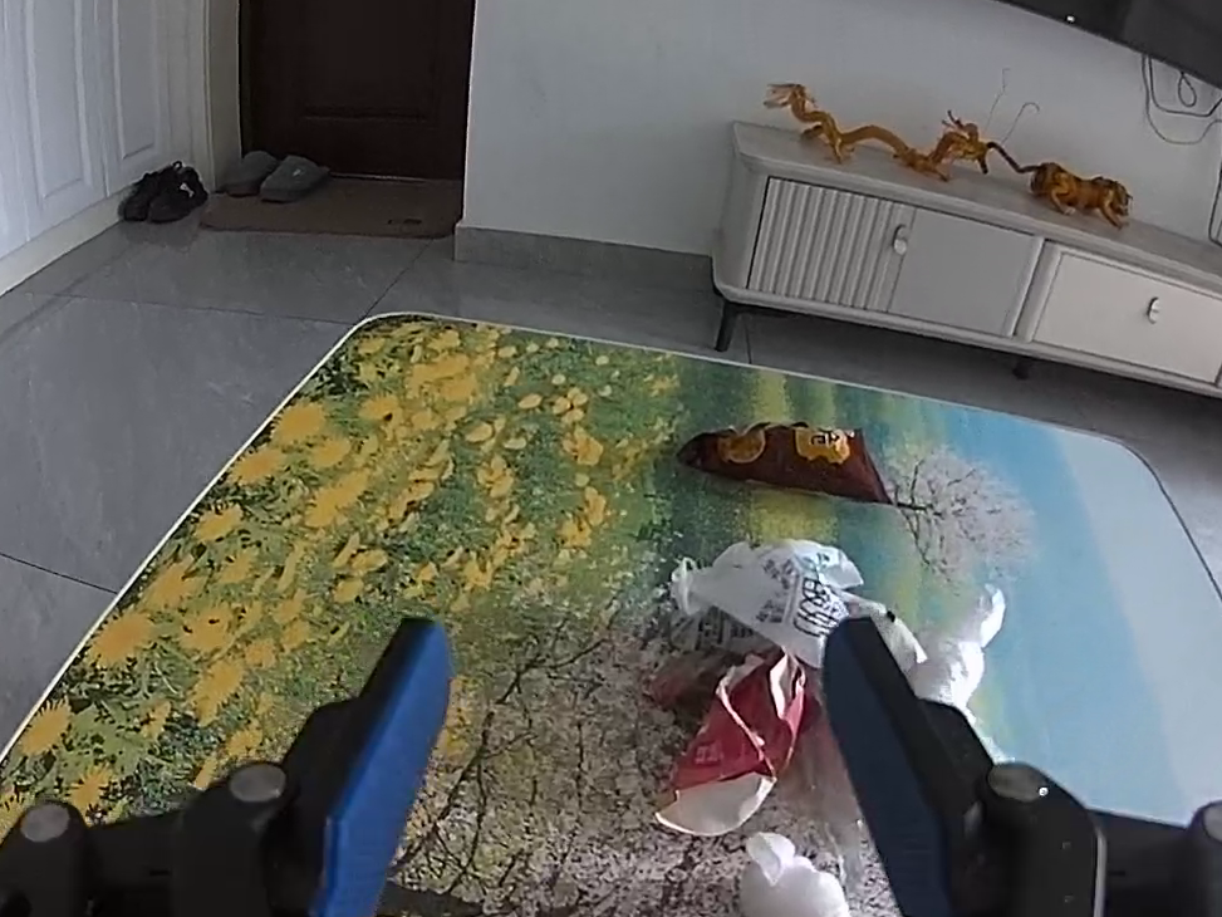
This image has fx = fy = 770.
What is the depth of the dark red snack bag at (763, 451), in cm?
42.0
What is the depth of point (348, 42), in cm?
207.8
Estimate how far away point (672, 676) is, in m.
0.286
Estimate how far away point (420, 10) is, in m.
2.004
